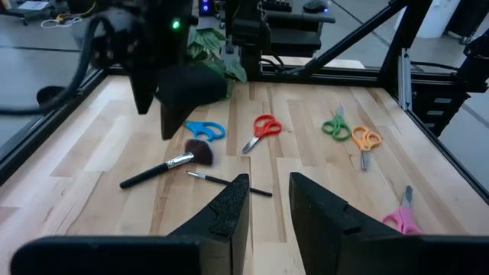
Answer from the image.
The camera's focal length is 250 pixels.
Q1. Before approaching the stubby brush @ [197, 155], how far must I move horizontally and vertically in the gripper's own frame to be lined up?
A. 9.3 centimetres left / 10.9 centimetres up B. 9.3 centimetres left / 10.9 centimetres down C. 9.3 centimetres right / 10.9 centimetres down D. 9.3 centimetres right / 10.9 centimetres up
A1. B.

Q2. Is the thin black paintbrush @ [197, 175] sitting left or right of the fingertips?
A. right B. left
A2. B.

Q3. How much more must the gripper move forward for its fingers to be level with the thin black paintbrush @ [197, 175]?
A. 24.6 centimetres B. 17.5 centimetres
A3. A.

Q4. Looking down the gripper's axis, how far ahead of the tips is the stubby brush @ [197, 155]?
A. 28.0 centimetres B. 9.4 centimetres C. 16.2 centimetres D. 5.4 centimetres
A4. A.

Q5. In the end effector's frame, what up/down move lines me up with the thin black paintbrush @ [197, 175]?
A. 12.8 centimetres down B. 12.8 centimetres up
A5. A.

